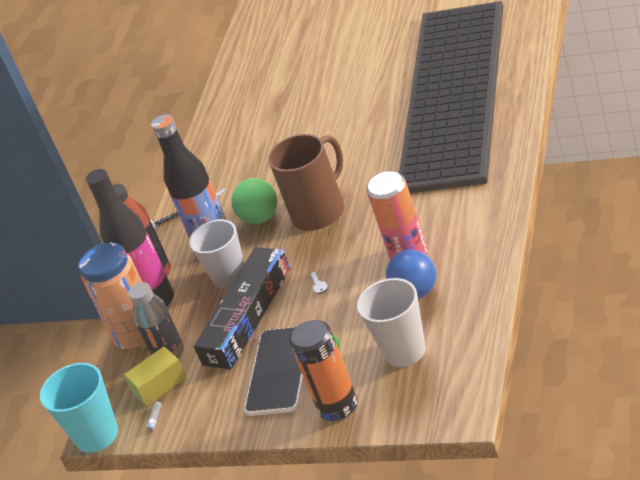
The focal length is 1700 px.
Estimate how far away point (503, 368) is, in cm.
212.3
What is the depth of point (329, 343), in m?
2.061
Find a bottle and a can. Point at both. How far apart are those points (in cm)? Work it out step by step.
Bottle: pixel (154, 321), depth ≈ 225.7 cm
Can: pixel (323, 370), depth ≈ 207.4 cm
Offset across the image ≈ 22.9 cm
Depth offset = 225.7 − 207.4 = 18.3 cm
Distance = √(offset across the image² + depth offset²) = √(22.9² + 18.3²) = 29.3 cm
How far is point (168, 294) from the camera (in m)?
2.390
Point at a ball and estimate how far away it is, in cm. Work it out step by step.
Position in the image: (254, 201)
Opposite edges: (231, 201), (276, 201)
Apparent size = 276 − 231 = 45 px
Physical size ≈ 6.4 cm
Distance from the camera = focal length × physical size ÷ apparent size = 1700 × 6.4 ÷ 45 = 241.8 cm
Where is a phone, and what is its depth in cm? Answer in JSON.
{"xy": [274, 376], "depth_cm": 221.5}
